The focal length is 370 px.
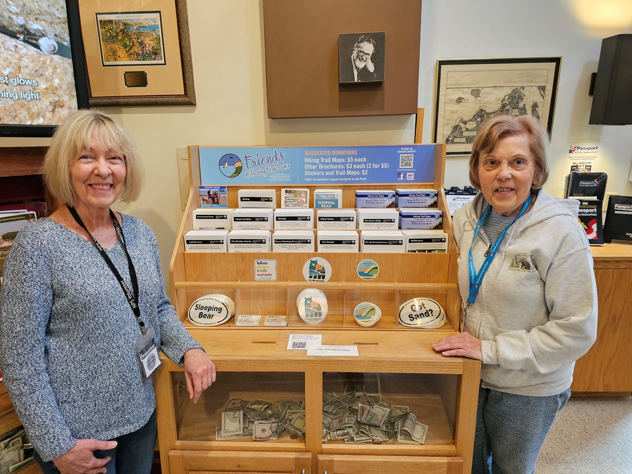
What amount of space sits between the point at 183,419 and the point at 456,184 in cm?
185

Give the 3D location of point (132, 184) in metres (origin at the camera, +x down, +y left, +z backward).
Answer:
(-0.17, 0.60, -1.20)

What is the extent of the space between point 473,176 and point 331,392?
991 mm

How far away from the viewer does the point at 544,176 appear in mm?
1230

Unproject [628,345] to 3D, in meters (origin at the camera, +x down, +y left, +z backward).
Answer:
(0.65, -1.87, -2.19)

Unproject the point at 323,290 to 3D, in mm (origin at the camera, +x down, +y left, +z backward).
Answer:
(230, -30, -1576)

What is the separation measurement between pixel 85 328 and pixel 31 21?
120 cm

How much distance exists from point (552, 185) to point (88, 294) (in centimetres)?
240

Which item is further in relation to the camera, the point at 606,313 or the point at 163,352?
the point at 606,313

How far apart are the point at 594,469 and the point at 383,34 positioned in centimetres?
244

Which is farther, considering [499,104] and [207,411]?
[499,104]

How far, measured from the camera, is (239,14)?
1.78m

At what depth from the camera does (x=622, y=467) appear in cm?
195

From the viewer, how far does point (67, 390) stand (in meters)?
1.06

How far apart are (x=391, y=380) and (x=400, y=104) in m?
1.23

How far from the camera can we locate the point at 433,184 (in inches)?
68.6

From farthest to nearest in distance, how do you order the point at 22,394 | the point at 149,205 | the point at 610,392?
the point at 610,392 → the point at 149,205 → the point at 22,394

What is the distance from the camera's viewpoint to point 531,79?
202cm

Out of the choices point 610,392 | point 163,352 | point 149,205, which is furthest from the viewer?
point 610,392

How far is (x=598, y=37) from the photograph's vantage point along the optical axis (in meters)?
2.01

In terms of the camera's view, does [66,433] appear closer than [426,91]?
Yes

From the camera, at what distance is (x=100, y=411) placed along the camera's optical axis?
1103 mm

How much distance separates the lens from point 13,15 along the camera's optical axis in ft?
4.38
